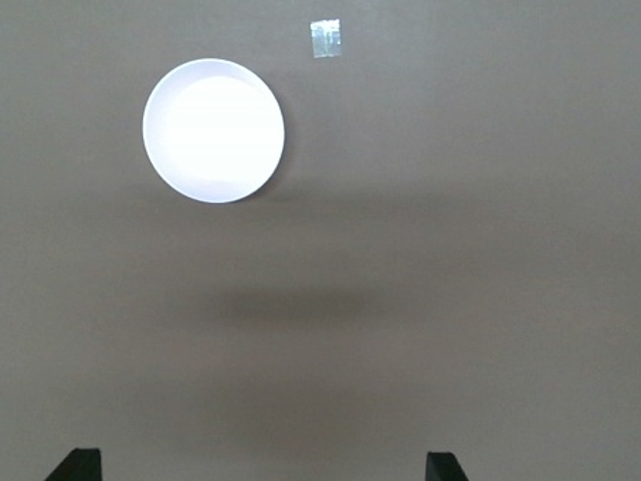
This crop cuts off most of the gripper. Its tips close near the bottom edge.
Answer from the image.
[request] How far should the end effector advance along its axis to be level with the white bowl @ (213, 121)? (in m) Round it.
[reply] 0.34 meters.
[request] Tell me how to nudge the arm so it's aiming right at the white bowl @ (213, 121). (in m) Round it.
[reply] 0.07 meters to the left; 0.15 meters up.
